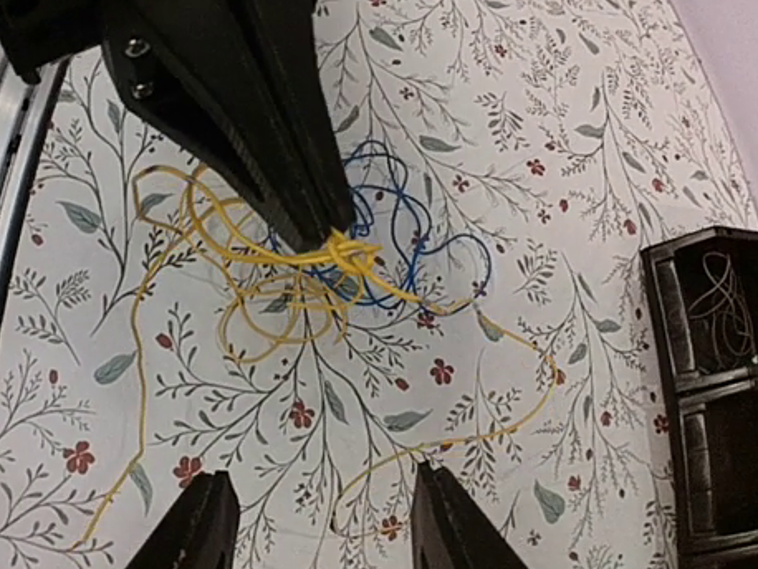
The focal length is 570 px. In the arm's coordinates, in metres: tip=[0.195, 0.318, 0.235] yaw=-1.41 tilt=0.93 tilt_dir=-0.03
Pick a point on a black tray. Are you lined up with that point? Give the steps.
Black tray: pixel (695, 371)
Spot straight below the gripper: (221, 479)
Error right in the picture ≈ 0.331 m
Error up in the picture ≈ 0.044 m
Picture right, in the arm's axes = (cos(yaw), sin(yaw)) = (cos(-1.41), sin(-1.41)) = (0.160, -0.987)
Picture up, in the arm's axes = (-sin(yaw), cos(yaw)) = (0.987, 0.160)
Move = error right × picture right + error up × picture up = 0.331 × (0.160, -0.987) + 0.044 × (0.987, 0.160) = (0.096, -0.320) m
New position = tip + move = (0.195, 0.318) + (0.096, -0.320) = (0.291, -0.002) m
Distance to move = √(0.096² + (-0.320)²) = 0.334 m
Lined up (within 0.02 m)? 0.334 ≥ 0.02, so no
